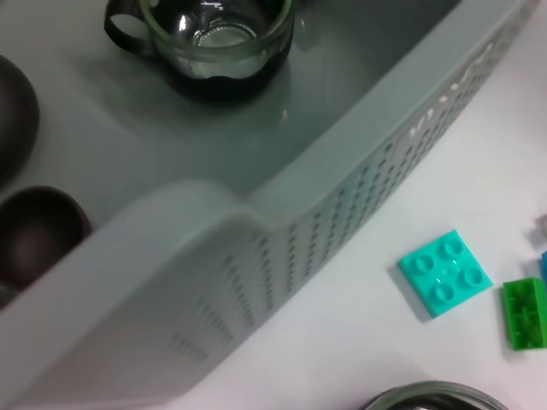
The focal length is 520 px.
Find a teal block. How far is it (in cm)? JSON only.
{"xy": [443, 272], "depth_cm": 24.6}
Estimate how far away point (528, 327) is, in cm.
23.7
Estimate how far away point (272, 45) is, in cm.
26.4
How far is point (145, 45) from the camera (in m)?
0.287
